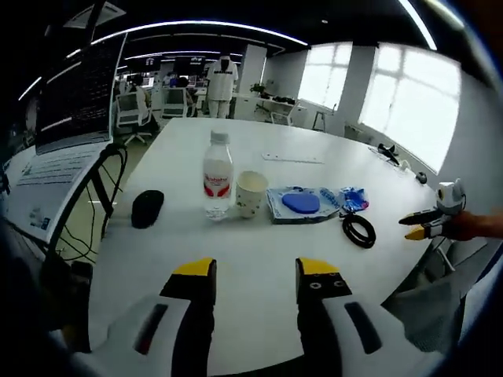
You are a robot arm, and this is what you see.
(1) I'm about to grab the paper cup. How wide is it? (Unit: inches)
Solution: 2.0 inches.
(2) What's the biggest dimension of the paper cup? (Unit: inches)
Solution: 3.8 inches.
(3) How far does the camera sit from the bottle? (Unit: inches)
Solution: 10.2 inches.
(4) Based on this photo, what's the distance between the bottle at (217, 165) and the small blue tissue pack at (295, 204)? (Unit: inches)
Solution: 8.8 inches.
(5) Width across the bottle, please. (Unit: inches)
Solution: 1.9 inches.
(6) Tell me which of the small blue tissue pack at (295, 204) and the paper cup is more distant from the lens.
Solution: The small blue tissue pack.
